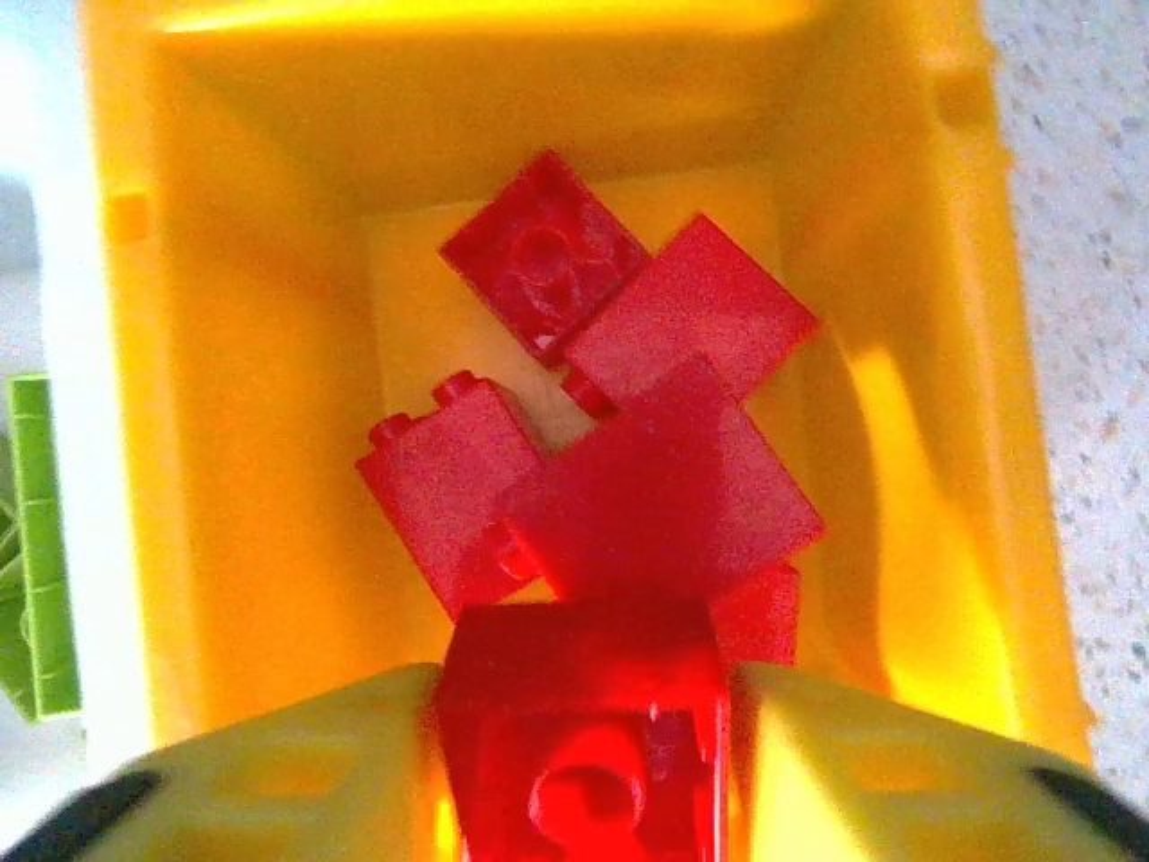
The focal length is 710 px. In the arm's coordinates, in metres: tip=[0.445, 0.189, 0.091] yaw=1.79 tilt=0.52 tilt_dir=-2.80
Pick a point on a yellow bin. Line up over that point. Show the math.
Yellow bin: at (297, 151)
Going straight down, the gripper lands at: (587, 699)
Error right in the image ~ -0.053 m
Error up in the image ~ 0.089 m
Image right, in the arm's axes = (cos(yaw), sin(yaw)) = (cos(1.79), sin(1.79)) = (-0.217, 0.976)
Image up, in the arm's axes = (-sin(yaw), cos(yaw)) = (-0.976, -0.217)
Move = error right * image right + error up * image up = -0.053 * (-0.217, 0.976) + 0.089 * (-0.976, -0.217) = (-0.075, -0.071) m
Goal = tip + move = (0.445, 0.189) + (-0.075, -0.071) = (0.370, 0.118) m
Length of the move = sqrt((-0.075)**2 + (-0.071)**2) = 0.103 m
Lined up before moving (within 0.02 m)? 0.103 >= 0.02, so no
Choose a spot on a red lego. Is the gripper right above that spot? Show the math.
Red lego: at (544, 252)
Going straight down, the gripper lands at: (587, 699)
Error right in the image ~ -0.011 m
Error up in the image ~ 0.076 m
Image right, in the arm's axes = (cos(yaw), sin(yaw)) = (cos(1.79), sin(1.79)) = (-0.217, 0.976)
Image up, in the arm's axes = (-sin(yaw), cos(yaw)) = (-0.976, -0.217)
Move = error right * image right + error up * image up = -0.011 * (-0.217, 0.976) + 0.076 * (-0.976, -0.217) = (-0.072, -0.027) m
Goal = tip + move = (0.445, 0.189) + (-0.072, -0.027) = (0.373, 0.162) m
Length of the move = sqrt((-0.072)**2 + (-0.027)**2) = 0.077 m
Lined up (within 0.02 m)? 0.077 >= 0.02, so no
